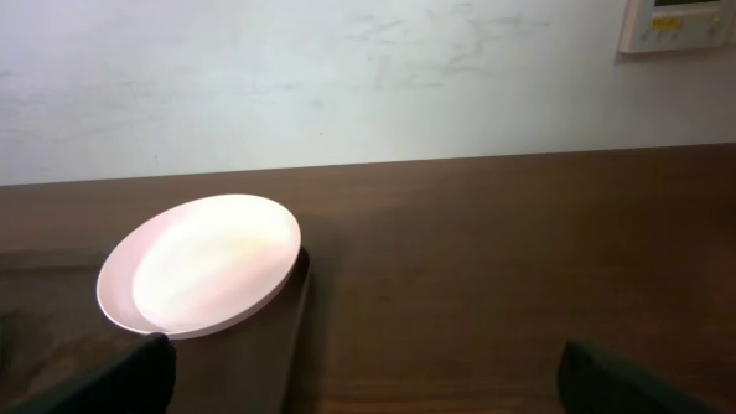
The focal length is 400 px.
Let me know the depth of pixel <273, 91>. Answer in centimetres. Roughly 56.9 centimetres from the viewpoint.
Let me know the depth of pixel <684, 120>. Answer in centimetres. Roughly 57.9 centimetres from the viewpoint.
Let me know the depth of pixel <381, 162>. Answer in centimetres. Roughly 61.8 centimetres from the viewpoint.
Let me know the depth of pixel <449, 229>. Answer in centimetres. Roughly 44.2 centimetres from the viewpoint.
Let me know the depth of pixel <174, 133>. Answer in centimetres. Roughly 59.9 centimetres from the viewpoint.
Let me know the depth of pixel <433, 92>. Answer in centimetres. Roughly 56.8 centimetres from the viewpoint.
